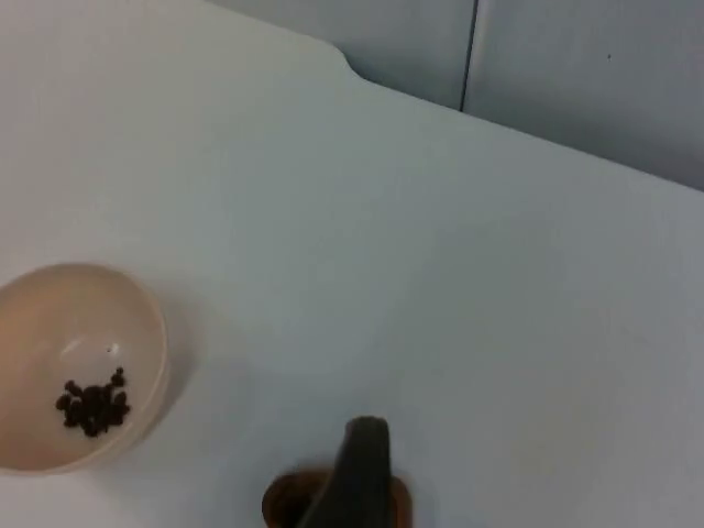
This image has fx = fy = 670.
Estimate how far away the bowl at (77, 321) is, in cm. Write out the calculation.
True size ≈ 13.9 cm
Edges: (84, 264), (84, 468)
Size in pixels = 468 - 264 = 204 px
Depth = focal length * true size / size in pixels = 670 * 13.9 / 204 = 45.7 cm
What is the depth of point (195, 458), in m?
0.47
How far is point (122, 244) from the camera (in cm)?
55.0
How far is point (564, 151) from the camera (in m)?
0.57
